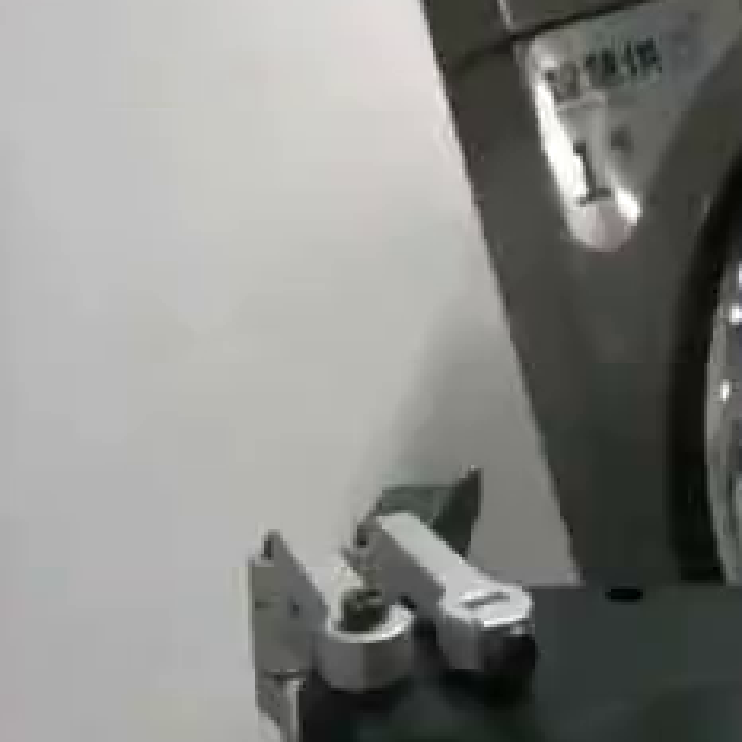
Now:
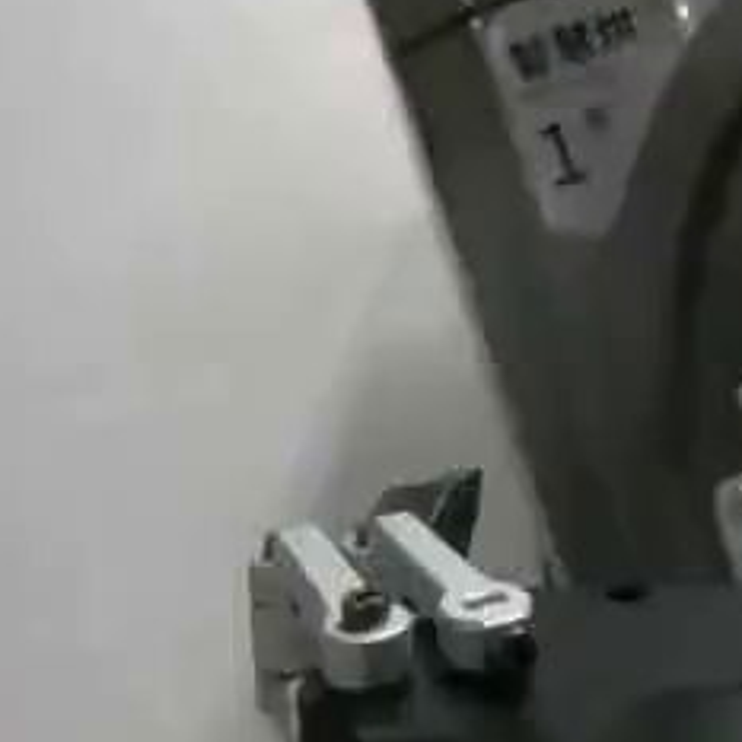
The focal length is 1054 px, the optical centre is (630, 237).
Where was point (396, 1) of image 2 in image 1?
[445, 27]
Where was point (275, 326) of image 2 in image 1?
[360, 312]
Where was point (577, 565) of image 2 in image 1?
[586, 564]
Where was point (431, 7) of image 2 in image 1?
[477, 34]
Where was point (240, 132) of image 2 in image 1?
[338, 128]
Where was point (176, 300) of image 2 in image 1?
[272, 283]
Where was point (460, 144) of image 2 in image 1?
[496, 161]
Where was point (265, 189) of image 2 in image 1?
[358, 182]
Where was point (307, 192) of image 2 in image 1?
[396, 187]
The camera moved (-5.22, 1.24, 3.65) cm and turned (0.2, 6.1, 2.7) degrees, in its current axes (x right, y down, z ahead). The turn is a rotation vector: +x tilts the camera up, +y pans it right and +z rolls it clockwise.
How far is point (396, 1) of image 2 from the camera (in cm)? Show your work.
In image 1: (445, 27)
Lens distortion: small
With the camera's turn undone = (445, 27) rotated by (-0.2, -6.1, -2.7) degrees = (317, 37)
Disparity in x = 317 - 396 = -79 px
Pixels from centre = 317 - 630 = -313 px
Depth = (focal length * move right - pixels from centre * move ahead) / disparity = (1054 * (-5.22) - (-313) * 3.65) / (-79) = (-5501.88 - (-1142.45)) / (-79) = -4359.43 / (-79) = 55.2 cm
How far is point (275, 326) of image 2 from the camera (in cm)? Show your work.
In image 1: (360, 312)
Lens distortion: small
With the camera's turn undone = (360, 312) rotated by (-0.2, -6.1, -2.7) degrees = (241, 334)
Disparity in x = 241 - 275 = -34 px
Pixels from centre = 241 - 630 = -389 px
Depth = (focal length * move right - pixels from centre * move ahead) / disparity = (1054 * (-5.22) - (-389) * 3.65) / (-34) = (-5501.88 - (-1419.85)) / (-34) = -4082.03 / (-34) = 120.1 cm
